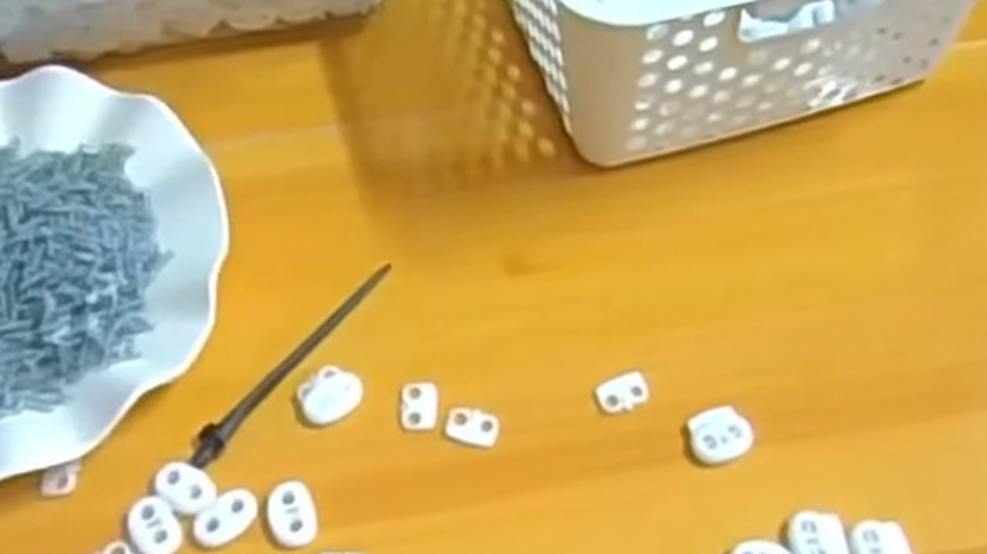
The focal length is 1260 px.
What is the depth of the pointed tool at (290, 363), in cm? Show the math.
Edges: (380, 266), (193, 466)
Real size across the view ≈ 10.3 cm
Apparent size = sqrt((380 - 193)^2 + (466 - 266)^2) = 274 px
Depth = focal length * real size / apparent size = 1260 * 10.3 / 274 = 47.4 cm
